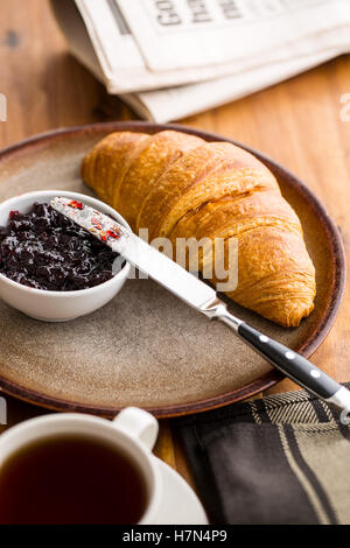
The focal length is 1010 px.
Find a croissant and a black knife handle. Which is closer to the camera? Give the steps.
Croissant: at (210, 210), depth ≈ 59.0 cm
Black knife handle: at (289, 363), depth ≈ 51.5 cm
Compare the depths: 51.5 < 59.0
Closer to the camera: black knife handle
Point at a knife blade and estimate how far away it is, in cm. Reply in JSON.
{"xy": [138, 253], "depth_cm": 56.1}
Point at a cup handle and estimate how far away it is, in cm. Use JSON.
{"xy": [138, 426], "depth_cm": 44.9}
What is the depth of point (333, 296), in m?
0.578
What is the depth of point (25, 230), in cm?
56.4
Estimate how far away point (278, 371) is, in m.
0.532
